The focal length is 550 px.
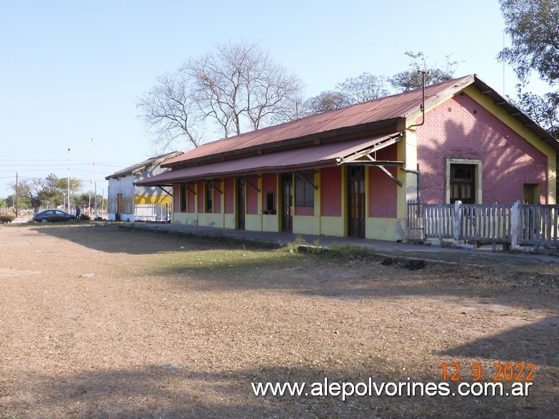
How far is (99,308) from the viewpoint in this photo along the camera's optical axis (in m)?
8.00

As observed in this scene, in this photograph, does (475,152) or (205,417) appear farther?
(475,152)

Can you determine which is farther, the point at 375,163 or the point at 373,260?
the point at 375,163

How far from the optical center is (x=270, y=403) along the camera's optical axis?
4.26 meters

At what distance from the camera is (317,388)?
14.9ft

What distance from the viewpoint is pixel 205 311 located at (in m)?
7.73

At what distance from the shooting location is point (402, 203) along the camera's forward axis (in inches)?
658

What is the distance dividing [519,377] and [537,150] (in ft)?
56.5

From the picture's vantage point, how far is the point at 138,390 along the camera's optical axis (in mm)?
4453

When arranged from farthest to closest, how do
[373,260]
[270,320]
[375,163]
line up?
[375,163], [373,260], [270,320]

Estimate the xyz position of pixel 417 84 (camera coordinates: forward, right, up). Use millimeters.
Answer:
(39875, 9990, 9058)

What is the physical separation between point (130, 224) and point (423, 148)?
75.1 ft

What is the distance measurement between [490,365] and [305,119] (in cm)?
2260

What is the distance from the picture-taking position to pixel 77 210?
158 feet

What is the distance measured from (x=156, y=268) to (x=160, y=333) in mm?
6712

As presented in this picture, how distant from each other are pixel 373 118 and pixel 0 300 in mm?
12848

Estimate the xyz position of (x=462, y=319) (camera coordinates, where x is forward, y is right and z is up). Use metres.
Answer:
(7.02, 2.34, -1.40)

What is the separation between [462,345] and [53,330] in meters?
4.70

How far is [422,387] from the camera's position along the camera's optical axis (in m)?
4.54

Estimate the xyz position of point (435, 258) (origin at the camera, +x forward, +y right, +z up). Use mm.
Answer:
(12344, 3509, -1090)

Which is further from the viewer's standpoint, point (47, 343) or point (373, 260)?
point (373, 260)

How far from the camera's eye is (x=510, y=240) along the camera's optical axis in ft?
44.0

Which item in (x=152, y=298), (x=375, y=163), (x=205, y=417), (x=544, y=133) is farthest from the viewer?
(x=544, y=133)
